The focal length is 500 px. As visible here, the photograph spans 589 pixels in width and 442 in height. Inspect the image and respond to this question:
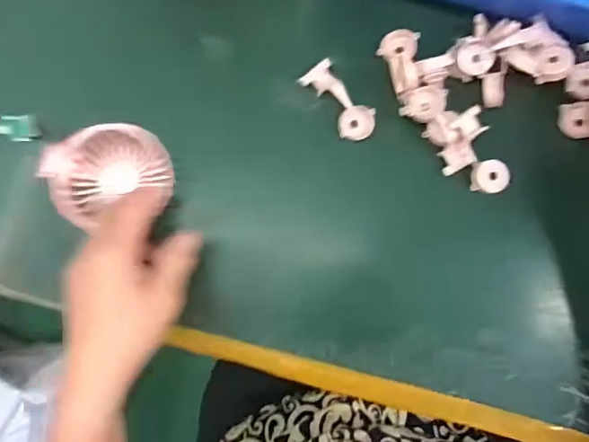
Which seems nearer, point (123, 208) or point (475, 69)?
point (123, 208)

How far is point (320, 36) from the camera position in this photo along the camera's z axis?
1.508ft

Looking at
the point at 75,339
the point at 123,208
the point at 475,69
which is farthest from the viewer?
the point at 475,69

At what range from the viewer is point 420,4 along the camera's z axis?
0.438 metres

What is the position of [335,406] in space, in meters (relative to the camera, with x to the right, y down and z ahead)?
(0.039, 0.178, 0.480)

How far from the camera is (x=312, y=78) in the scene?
432 mm

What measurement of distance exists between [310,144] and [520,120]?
0.606 ft

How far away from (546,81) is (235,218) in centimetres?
29.7

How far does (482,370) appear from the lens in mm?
425

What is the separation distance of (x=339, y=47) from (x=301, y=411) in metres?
0.351

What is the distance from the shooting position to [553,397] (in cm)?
41.4

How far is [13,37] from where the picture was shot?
1.567 ft

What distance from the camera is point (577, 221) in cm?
42.9

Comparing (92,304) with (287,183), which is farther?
(287,183)

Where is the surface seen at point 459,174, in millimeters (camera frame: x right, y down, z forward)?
(143, -40, 434)

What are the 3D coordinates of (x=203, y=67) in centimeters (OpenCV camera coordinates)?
(-8.6, -14.4, 47.1)

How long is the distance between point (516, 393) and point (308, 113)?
303mm

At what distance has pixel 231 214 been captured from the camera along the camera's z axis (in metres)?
0.483

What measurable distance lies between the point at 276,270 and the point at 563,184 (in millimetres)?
265

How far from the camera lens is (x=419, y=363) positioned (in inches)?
16.47

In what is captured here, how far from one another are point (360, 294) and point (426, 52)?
0.731 feet

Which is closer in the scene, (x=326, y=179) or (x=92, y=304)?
(x=92, y=304)

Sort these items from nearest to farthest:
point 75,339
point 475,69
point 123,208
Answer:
point 75,339, point 123,208, point 475,69
